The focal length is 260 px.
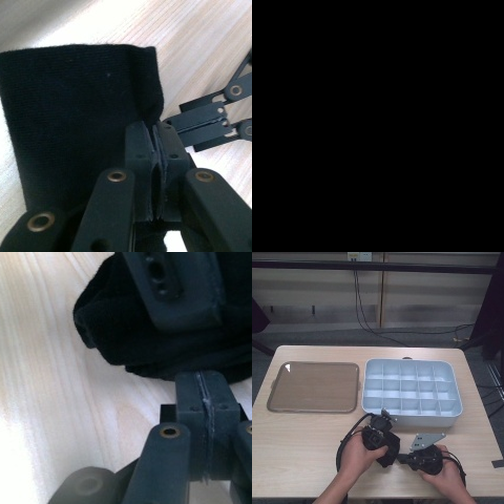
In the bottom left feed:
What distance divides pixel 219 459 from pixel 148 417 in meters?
0.050

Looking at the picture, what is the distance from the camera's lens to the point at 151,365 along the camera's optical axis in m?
0.105

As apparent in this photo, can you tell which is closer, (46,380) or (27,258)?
(46,380)

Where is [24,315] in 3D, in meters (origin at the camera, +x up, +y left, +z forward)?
(0.037, 0.059, 0.166)

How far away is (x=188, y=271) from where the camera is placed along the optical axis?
2.95 inches

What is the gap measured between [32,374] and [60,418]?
0.032 metres

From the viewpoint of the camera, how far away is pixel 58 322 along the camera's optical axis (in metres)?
0.156

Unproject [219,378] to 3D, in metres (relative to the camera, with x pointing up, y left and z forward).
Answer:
(0.000, -0.032, 0.085)

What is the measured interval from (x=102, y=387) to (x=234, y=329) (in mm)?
69

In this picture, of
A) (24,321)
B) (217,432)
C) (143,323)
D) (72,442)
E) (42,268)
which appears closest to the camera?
(217,432)

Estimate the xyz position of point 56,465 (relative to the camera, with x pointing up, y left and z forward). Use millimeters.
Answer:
(-37, 28, 116)

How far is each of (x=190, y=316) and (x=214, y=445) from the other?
0.042 meters

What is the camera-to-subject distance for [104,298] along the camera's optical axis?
9.5 centimetres

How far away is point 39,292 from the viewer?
17.2 cm

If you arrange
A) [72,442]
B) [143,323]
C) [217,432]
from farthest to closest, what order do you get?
[72,442] > [143,323] > [217,432]

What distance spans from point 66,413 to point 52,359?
0.034m

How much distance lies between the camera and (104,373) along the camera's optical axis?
0.131 m

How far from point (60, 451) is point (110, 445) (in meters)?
0.022

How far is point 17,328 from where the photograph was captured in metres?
0.161

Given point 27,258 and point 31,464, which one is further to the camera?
point 27,258

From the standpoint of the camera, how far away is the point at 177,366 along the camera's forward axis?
93 millimetres

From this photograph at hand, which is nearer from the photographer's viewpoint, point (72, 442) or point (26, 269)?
point (72, 442)

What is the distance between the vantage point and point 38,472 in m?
0.116
